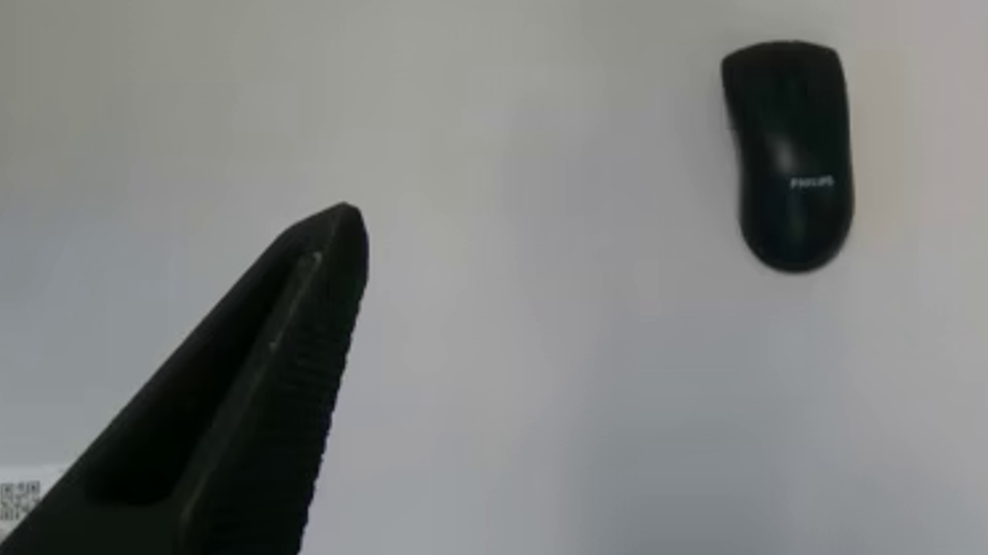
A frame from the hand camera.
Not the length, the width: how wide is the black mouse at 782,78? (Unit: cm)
About 4.9cm, judging by the image.
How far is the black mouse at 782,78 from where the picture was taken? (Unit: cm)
The black mouse at 782,78 sits about 39.6cm away.
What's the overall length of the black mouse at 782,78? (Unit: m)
Estimated 0.107m.
